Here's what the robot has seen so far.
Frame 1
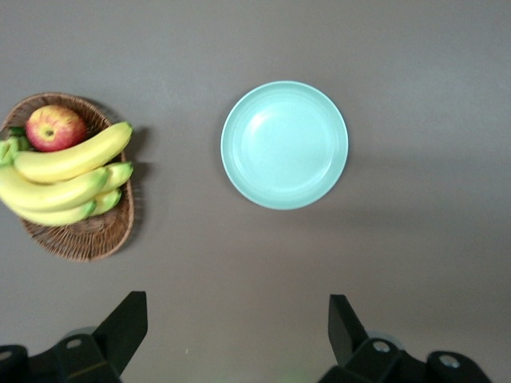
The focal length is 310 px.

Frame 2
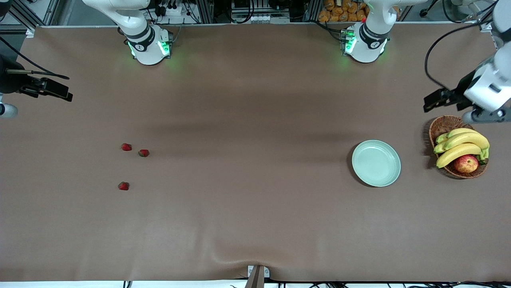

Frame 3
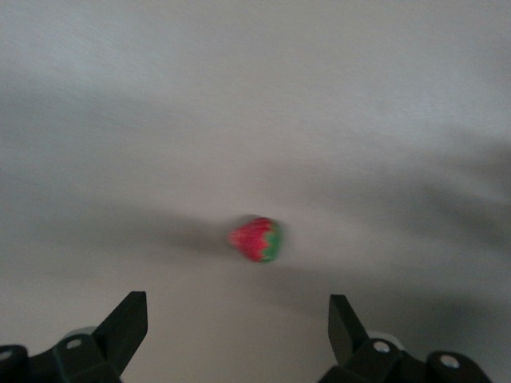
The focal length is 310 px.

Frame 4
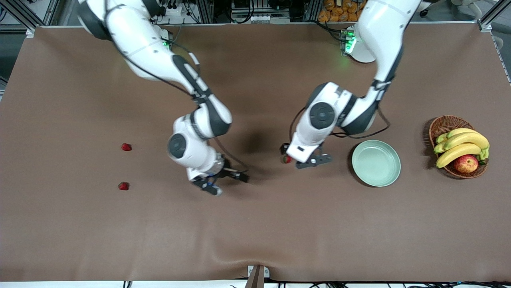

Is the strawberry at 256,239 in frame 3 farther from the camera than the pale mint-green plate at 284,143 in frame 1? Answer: no
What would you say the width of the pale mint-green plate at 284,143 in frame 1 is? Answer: 20.0 cm
